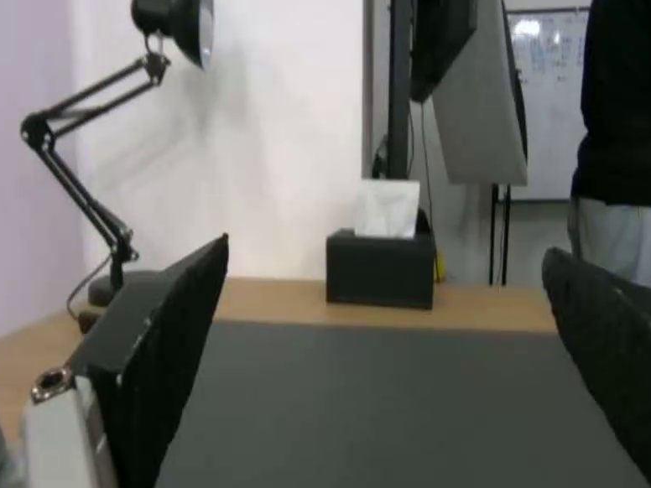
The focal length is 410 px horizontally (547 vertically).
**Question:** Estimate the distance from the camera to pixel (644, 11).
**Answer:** Roughly 1.131m from the viewpoint.

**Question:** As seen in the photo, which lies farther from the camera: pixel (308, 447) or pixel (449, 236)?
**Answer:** Pixel (449, 236) sits farther back.

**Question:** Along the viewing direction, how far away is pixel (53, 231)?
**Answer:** Roughly 1.011m from the viewpoint.

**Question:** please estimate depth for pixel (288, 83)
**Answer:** I'd say 0.920m.

